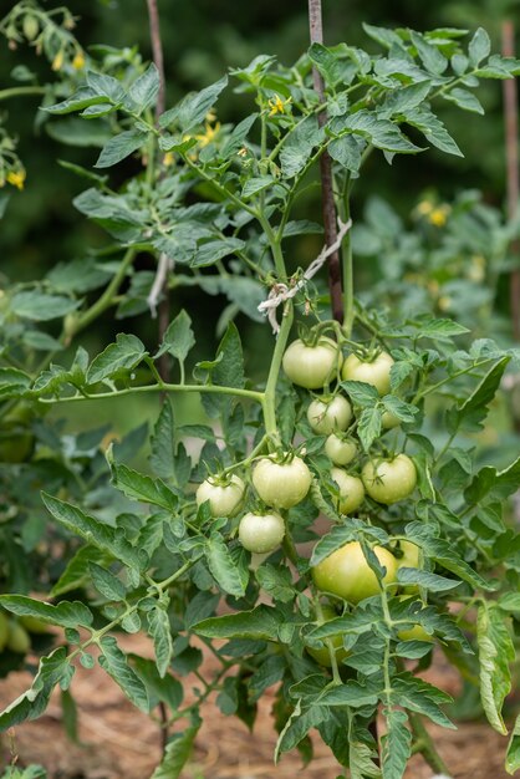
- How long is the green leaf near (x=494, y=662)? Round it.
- 0.1 metres
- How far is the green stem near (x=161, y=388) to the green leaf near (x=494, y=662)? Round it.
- 0.4 metres
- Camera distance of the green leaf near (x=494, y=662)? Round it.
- 1.5 metres
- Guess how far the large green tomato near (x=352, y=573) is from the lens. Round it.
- 1.5 metres
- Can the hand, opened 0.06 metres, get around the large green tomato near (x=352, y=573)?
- no
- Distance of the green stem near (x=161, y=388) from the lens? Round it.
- 1.6 metres
